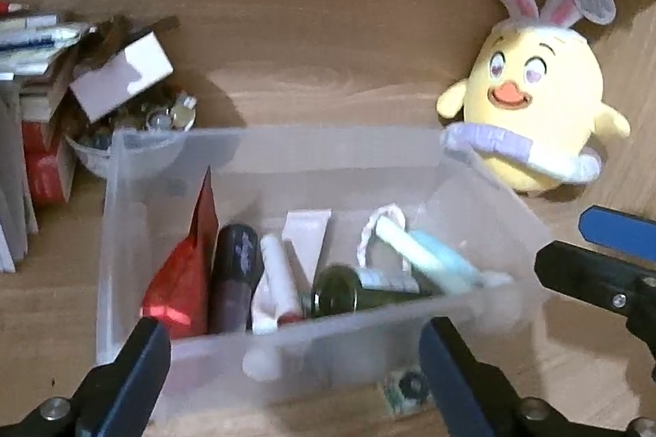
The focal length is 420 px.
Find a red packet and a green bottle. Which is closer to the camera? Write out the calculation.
Red packet: at (175, 299), depth ≈ 18.3 cm
Green bottle: at (339, 290), depth ≈ 21.8 cm
Comparison: 18.3 < 21.8
Closer to the camera: red packet
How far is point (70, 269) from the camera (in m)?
0.259
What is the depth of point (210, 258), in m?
0.248
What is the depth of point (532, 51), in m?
0.333
